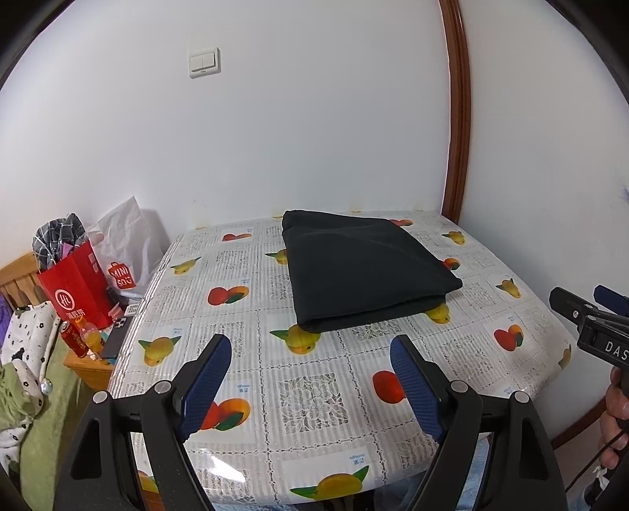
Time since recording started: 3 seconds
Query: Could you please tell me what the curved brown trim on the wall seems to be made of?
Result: The curved brown trim seems to be made of wood.
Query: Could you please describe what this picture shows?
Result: A folded black cloth item lies on a table with a fruit-patterned cover, with an open gripper in front, bags and bottles to the left, and part of another handheld device and a hand at the right.
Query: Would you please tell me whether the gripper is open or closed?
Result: The gripper is open, with its two jaws spread apart.
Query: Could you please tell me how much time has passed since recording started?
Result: 3 seconds have passed since recording started.
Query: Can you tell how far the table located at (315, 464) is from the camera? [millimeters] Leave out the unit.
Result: 195
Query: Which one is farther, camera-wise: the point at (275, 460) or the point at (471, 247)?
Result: point at (471, 247)
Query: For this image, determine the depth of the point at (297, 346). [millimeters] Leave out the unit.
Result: 343
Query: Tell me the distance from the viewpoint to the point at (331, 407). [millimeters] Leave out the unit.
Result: 258
